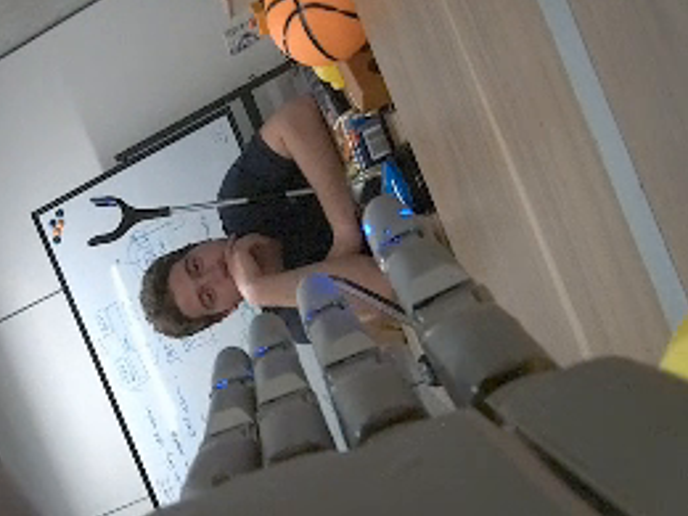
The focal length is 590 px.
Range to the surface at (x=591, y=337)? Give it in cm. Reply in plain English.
Maybe 38.2 centimeters.

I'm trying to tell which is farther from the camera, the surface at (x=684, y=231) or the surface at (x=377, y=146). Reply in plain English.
The surface at (x=377, y=146) is more distant.

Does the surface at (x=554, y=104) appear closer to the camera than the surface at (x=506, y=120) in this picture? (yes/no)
yes

